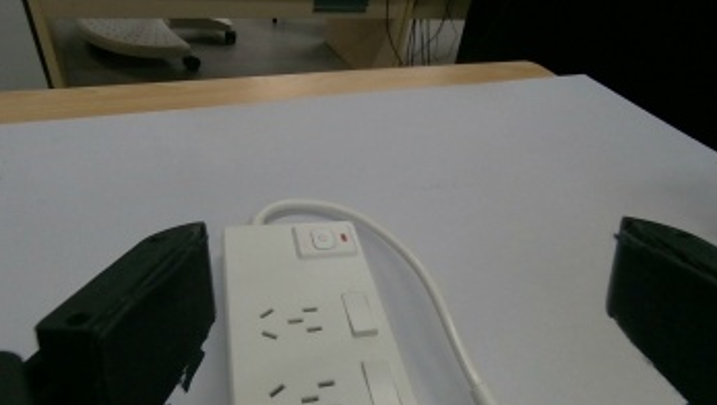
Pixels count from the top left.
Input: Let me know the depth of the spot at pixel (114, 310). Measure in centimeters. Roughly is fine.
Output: 6 cm
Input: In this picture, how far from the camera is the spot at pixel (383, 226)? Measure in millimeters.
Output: 343 mm
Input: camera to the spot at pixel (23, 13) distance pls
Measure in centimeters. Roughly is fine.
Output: 115 cm
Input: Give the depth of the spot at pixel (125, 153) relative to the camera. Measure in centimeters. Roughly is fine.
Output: 36 cm
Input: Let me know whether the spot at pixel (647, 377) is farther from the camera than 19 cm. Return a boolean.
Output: true
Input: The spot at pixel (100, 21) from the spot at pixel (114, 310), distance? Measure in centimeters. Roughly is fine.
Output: 204 cm
